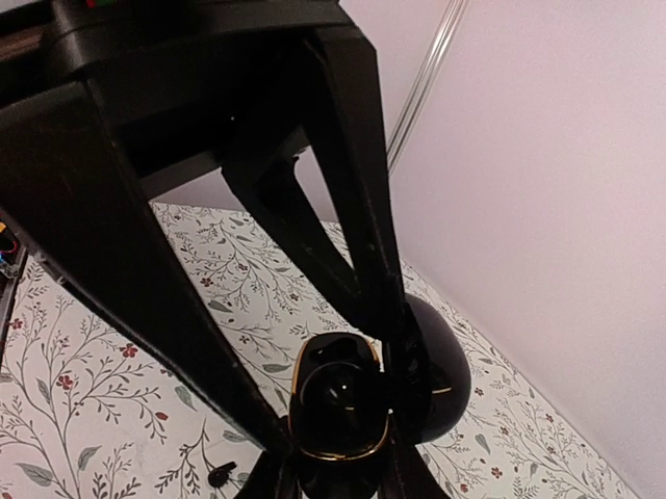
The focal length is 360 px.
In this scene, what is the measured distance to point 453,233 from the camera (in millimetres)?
717

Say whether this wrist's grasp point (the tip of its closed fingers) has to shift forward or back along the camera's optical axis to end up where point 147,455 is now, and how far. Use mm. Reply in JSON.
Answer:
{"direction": "forward", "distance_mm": 128}

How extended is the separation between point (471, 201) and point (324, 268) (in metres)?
0.657

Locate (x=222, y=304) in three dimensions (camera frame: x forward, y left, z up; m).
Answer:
(0.427, 0.141, -0.072)

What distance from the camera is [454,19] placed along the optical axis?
70.8cm

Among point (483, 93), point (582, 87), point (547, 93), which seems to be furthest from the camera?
point (483, 93)

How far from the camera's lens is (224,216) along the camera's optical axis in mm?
638

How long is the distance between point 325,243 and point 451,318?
583 mm

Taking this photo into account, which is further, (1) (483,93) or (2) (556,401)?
(1) (483,93)

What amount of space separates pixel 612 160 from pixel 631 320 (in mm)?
264

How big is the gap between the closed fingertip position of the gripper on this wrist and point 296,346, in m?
0.331

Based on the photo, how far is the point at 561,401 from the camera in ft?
1.602

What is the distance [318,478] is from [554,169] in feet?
2.138

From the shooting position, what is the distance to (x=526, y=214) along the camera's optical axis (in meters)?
0.587

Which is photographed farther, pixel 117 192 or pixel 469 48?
pixel 469 48

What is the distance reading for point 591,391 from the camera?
450 mm

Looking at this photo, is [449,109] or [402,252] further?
[402,252]

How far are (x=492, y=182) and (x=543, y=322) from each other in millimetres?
288

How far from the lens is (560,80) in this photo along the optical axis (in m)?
0.524

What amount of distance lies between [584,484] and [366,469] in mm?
518

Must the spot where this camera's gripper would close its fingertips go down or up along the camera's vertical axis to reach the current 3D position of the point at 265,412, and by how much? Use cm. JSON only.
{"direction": "up", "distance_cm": 2.1}

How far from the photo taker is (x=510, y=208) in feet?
2.015

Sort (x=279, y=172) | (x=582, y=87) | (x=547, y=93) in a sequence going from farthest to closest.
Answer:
(x=547, y=93) > (x=582, y=87) > (x=279, y=172)

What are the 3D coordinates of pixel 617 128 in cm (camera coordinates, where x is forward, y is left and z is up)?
(44.4, -48.0, 20.1)

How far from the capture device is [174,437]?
0.248m

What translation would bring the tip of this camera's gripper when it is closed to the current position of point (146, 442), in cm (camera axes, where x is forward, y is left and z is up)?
(13.8, 15.5, -10.7)

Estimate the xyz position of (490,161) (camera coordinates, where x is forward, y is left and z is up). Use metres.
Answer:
(0.651, -0.313, 0.171)
